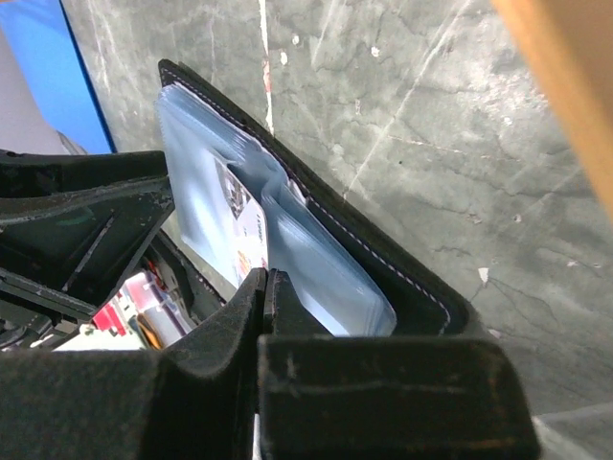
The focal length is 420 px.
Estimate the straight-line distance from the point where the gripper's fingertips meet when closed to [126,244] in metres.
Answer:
0.11

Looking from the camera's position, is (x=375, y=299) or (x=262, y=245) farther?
(x=262, y=245)

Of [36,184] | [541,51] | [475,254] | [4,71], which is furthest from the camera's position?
[4,71]

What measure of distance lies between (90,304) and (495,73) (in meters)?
0.21

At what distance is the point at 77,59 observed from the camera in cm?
30.8

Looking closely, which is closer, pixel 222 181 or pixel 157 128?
pixel 222 181

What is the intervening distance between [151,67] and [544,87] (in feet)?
0.62

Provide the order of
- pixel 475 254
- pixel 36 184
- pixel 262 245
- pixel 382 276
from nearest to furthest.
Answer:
pixel 475 254, pixel 382 276, pixel 262 245, pixel 36 184

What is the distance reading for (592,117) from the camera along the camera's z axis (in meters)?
0.07

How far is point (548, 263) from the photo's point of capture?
8.7 cm

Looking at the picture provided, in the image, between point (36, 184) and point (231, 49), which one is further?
point (36, 184)

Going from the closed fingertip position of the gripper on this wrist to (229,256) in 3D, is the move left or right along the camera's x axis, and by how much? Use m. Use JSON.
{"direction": "left", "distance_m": 0.022}

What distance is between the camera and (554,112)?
0.07 meters

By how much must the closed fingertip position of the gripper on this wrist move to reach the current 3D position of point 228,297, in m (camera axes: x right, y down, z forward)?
(-0.043, 0.030, 0.142)

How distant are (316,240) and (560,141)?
77 millimetres

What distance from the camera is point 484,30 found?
0.08 metres

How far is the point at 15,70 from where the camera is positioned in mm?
515

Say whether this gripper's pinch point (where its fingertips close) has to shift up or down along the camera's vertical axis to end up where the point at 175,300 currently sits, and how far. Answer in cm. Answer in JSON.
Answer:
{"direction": "down", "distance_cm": 4.8}

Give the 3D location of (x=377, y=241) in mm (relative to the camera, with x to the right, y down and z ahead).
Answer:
(21, 3, 126)

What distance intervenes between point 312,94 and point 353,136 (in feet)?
0.06

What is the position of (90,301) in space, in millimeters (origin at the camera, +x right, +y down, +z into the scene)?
(-113, 37, 211)

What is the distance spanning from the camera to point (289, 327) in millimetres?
91

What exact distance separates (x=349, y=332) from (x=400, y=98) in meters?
0.08

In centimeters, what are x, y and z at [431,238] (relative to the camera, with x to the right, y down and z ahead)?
(3.2, 0.2, 11.0)

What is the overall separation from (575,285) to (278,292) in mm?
70

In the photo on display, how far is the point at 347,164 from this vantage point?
123 mm

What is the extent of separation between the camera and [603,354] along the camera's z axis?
0.286 feet
